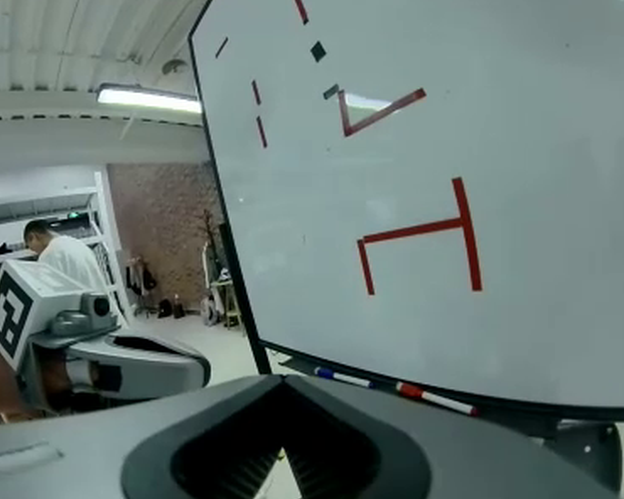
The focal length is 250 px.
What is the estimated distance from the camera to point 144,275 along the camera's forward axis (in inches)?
157.71

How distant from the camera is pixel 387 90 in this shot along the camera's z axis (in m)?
0.27

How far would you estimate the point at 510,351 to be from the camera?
0.24 metres

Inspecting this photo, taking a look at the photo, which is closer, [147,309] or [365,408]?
[365,408]

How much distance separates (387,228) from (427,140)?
11.5 centimetres

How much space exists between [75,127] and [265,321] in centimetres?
303.2

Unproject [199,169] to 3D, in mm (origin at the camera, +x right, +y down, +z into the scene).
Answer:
(-1424, -1034, 2982)

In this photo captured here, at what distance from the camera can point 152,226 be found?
3847 millimetres

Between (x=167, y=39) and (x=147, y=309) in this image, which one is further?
(x=147, y=309)

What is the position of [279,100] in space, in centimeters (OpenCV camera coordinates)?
(-5.2, -25.4, 39.3)

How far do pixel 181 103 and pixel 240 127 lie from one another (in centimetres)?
200.1

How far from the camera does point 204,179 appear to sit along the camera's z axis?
2.97 m

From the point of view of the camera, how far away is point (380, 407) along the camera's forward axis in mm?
76

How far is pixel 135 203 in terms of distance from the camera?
3972 millimetres

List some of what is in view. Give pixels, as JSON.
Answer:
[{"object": "person", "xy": [56, 260]}, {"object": "blue marker", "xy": [349, 380]}]

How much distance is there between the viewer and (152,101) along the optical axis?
1692 mm

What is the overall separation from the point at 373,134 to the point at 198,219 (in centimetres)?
324.2

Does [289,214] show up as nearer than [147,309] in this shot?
Yes
